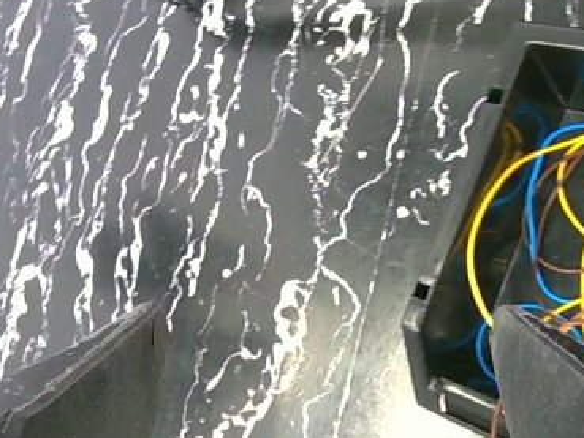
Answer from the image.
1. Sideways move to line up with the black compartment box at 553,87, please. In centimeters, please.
Seen from the wrist camera, the black compartment box at 553,87 is offset from the fingertips by 11 cm right.
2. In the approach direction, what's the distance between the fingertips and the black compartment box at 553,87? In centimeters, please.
Measured along the approach axis, the fingertips are short of the black compartment box at 553,87 by 16 cm.
